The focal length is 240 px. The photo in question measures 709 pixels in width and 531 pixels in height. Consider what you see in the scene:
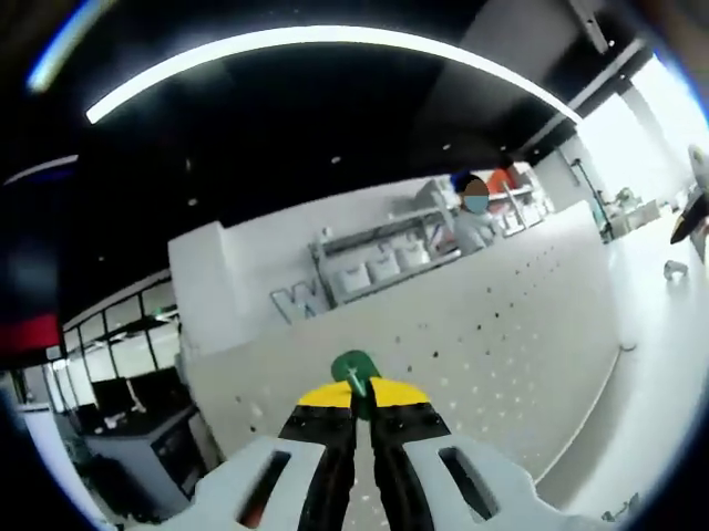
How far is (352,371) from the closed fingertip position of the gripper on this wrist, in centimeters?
0.8

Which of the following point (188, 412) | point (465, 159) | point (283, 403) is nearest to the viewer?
point (283, 403)

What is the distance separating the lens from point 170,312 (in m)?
2.539

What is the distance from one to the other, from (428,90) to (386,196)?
160.1 cm

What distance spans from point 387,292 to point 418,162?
3.198 metres

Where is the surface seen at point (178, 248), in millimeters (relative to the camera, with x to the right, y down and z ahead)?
(-2070, -251, 2145)

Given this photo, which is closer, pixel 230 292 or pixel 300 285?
pixel 230 292

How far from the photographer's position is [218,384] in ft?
0.444

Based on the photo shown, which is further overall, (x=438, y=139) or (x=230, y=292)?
(x=438, y=139)

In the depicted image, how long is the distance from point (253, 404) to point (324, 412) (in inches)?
3.91

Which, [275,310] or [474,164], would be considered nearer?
[275,310]

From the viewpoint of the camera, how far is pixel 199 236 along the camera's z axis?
2.241 meters

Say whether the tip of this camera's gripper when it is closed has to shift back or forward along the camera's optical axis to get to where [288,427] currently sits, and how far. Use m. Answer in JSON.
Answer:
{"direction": "back", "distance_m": 0.062}

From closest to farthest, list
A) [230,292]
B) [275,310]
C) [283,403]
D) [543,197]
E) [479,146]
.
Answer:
[283,403] < [230,292] < [275,310] < [479,146] < [543,197]

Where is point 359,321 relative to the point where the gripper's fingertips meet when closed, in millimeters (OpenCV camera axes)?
(4, -13, 44)

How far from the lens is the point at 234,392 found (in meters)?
0.137

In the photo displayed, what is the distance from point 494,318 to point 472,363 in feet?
0.160

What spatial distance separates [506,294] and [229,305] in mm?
2471

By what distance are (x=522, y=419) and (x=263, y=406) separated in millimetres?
263

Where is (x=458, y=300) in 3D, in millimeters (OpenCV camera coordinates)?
(86, 26, 188)

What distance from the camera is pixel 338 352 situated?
15.9 centimetres

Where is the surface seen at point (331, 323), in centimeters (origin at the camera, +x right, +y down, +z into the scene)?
(-1.8, 3.8, 16.4)

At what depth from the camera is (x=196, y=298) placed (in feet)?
6.820

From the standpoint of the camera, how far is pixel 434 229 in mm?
3019

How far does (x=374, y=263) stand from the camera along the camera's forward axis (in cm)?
220.3

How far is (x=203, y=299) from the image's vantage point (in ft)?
6.877

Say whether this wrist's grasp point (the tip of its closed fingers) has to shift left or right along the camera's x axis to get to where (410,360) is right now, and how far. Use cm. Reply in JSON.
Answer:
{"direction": "right", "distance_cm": 4.3}
